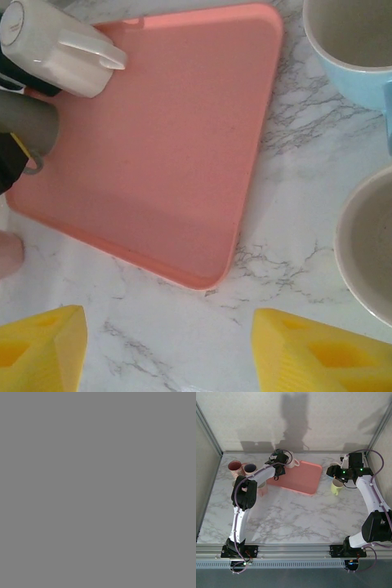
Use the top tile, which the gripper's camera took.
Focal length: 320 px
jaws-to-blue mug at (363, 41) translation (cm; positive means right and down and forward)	14.8, -7.9, 20.4
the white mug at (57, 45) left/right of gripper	left
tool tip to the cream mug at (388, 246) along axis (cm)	12.3
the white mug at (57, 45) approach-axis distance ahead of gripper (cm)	29.7
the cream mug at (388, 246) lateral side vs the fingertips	right
